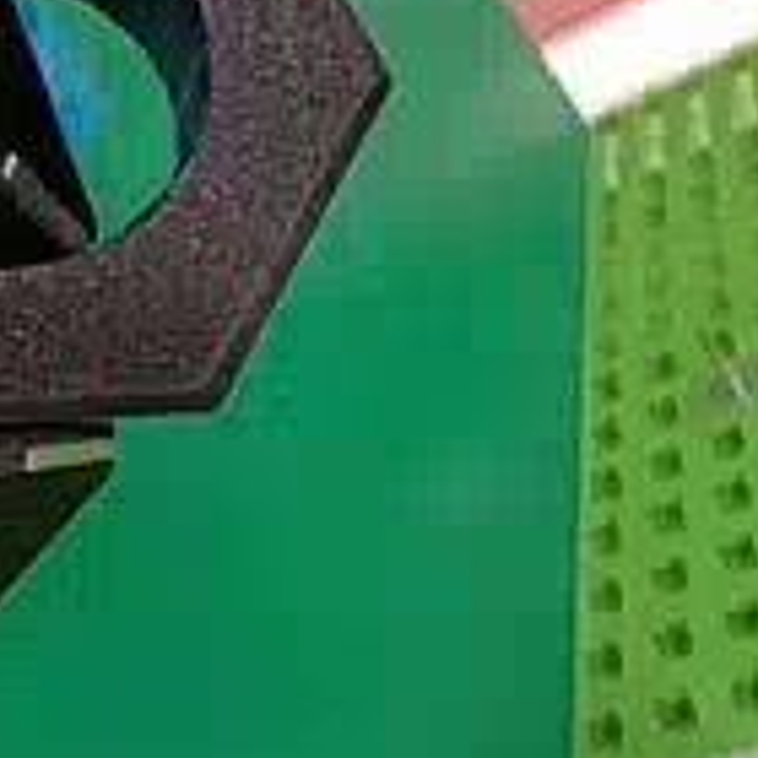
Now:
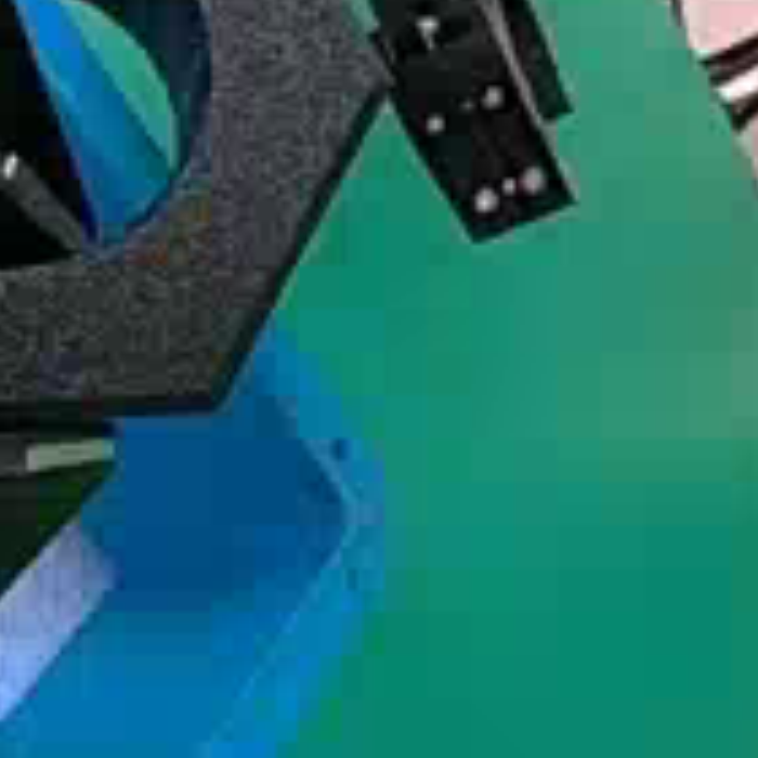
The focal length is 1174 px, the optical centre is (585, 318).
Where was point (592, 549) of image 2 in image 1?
[320, 221]
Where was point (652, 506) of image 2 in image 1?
[374, 190]
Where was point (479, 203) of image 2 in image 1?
out of view
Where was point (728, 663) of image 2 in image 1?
[466, 322]
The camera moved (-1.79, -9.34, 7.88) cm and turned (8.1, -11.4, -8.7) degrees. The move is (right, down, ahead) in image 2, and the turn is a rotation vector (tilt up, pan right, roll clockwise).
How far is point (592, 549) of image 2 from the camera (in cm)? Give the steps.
Same point in image 1: (320, 221)
Lens distortion: small
Corrected for the turn = (320, 221) rotated by (-8.1, 11.4, 8.7) degrees = (563, 367)
Parallax in y = 367 - 549 = -182 px
Pixels from centre = 367 - 318 = 49 px
Depth = (focal length * move down - pixels from centre * move ahead) / parallax = (1174 * (-9.34) - 49 * 7.88) / (-182) = (-10965.16 - 386.12) / (-182) = -11351.28 / (-182) = 62.4 cm
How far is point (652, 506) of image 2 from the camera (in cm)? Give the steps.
Same point in image 1: (374, 190)
Lens distortion: small
Corrected for the turn = (374, 190) rotated by (-8.1, 11.4, 8.7) degrees = (619, 345)
Parallax in y = 345 - 506 = -161 px
Pixels from centre = 345 - 318 = 27 px
Depth = (focal length * move down - pixels from centre * move ahead) / parallax = (1174 * (-9.34) - 27 * 7.88) / (-161) = (-10965.16 - 212.76) / (-161) = -11177.92 / (-161) = 69.4 cm
